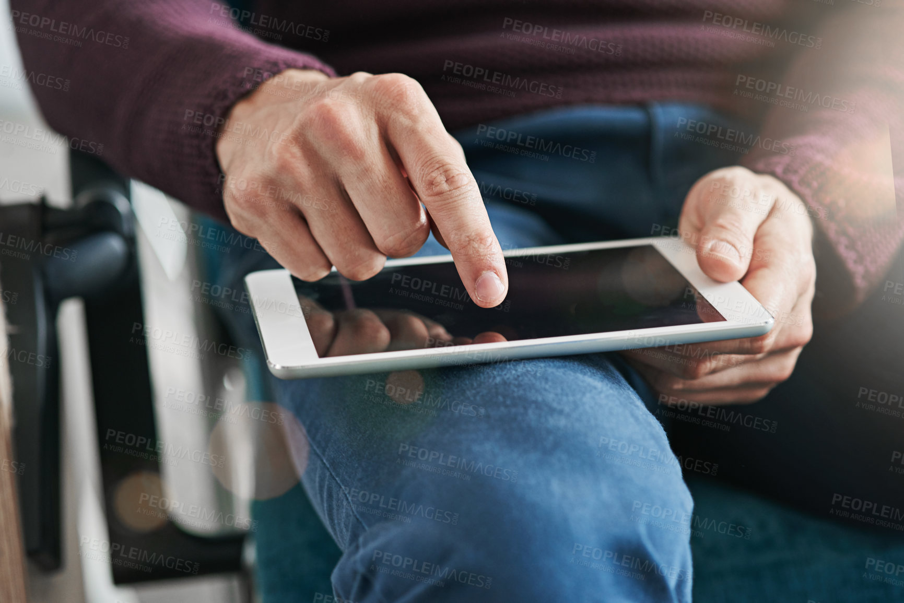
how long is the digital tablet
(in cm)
19.4cm
